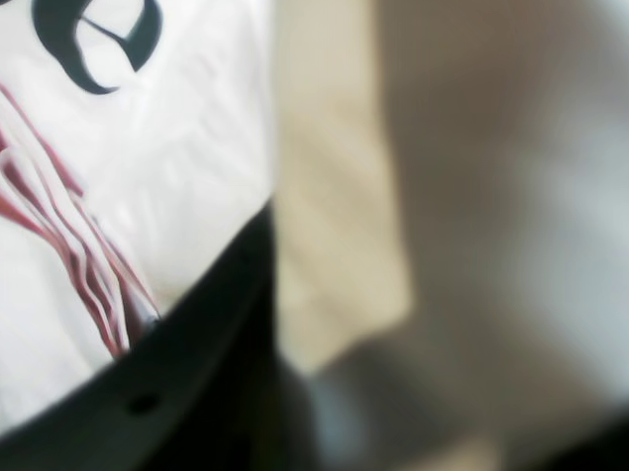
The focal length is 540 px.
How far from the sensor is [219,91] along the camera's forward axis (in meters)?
0.201

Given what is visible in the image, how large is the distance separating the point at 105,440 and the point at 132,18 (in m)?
0.181

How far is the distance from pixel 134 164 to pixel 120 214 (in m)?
0.025

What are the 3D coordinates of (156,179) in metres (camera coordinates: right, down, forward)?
(-0.063, -0.023, 0.228)

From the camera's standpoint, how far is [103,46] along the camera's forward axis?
0.209m

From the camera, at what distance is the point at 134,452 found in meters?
0.053

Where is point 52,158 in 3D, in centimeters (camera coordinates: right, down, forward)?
(-10.9, -3.3, 24.1)

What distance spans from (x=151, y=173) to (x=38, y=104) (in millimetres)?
54

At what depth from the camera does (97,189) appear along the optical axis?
0.240 metres

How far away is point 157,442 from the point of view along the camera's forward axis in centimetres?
5.4

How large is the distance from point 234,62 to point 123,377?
0.147m

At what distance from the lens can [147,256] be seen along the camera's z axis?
0.801 feet

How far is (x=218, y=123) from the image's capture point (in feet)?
0.680

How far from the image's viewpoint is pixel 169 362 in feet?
0.217

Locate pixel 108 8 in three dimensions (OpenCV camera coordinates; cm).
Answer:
(-7.3, -8.2, 20.2)

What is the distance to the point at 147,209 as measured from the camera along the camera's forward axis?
0.772ft
